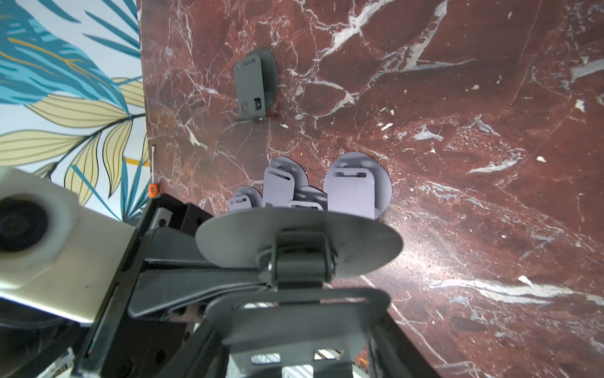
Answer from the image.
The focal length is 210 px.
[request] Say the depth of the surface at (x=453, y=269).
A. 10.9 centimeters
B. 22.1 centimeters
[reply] B
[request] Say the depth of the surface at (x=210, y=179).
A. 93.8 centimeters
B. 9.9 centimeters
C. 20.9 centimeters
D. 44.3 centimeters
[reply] D
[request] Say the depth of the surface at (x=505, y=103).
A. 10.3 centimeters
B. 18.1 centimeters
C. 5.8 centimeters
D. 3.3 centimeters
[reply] B
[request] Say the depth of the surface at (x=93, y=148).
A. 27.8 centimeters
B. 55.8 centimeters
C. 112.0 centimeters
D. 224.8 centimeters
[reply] B
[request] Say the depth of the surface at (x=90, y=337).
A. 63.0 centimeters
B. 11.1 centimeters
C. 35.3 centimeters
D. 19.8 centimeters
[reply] B
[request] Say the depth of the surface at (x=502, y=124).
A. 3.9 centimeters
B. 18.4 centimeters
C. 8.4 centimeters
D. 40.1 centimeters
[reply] B
